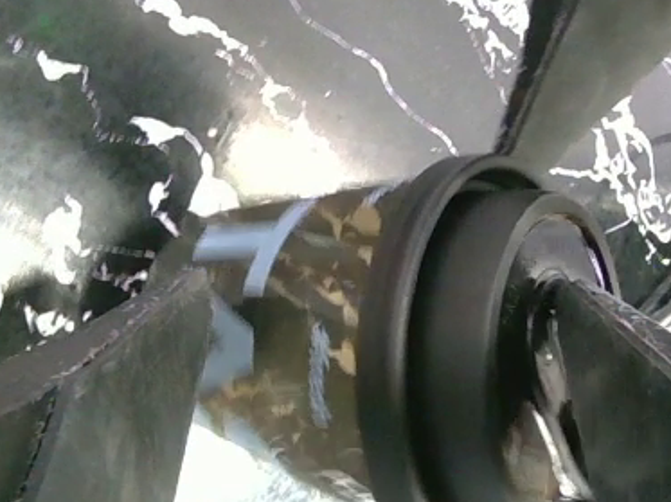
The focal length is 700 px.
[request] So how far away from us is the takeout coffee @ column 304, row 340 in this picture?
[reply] about 13.9 centimetres
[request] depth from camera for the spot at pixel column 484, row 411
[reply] about 11.9 centimetres
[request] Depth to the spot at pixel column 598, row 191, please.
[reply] about 35.7 centimetres
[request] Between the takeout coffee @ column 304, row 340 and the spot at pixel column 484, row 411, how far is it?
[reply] about 3.8 centimetres
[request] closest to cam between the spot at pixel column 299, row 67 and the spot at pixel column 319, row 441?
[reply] the spot at pixel column 319, row 441
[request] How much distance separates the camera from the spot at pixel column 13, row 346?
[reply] about 20.0 centimetres
